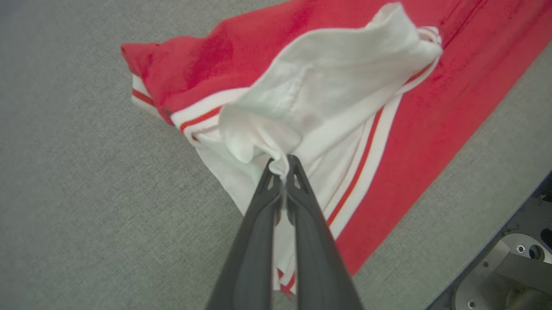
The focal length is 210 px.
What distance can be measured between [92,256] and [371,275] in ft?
0.65

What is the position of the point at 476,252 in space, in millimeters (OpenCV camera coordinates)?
(144, 76, 143)

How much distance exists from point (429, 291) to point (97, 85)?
0.30m

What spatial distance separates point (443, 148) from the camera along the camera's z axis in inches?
5.66

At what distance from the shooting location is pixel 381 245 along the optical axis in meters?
0.14

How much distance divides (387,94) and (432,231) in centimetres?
10.1

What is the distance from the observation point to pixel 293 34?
0.16m

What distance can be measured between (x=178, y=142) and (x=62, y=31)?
0.17 metres

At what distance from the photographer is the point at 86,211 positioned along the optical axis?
0.492 ft

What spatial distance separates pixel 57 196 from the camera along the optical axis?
6.06 inches

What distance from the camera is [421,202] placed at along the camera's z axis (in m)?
0.14

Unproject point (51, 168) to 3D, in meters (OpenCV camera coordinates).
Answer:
(-0.178, 0.017, 0.158)

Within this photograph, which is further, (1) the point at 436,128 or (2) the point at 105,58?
(2) the point at 105,58

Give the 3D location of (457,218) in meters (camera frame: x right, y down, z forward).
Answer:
(0.130, 0.050, 0.145)

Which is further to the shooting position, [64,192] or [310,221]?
[64,192]

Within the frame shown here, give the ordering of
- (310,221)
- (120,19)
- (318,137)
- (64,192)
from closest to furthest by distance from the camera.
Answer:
1. (310,221)
2. (318,137)
3. (64,192)
4. (120,19)

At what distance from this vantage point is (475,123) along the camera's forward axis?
14.5 centimetres

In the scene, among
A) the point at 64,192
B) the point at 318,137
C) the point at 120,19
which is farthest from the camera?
the point at 120,19

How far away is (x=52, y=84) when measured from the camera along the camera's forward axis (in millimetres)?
173

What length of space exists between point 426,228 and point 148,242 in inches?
7.66

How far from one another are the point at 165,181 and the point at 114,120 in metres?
0.07

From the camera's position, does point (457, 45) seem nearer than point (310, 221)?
No

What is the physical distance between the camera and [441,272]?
0.466 feet
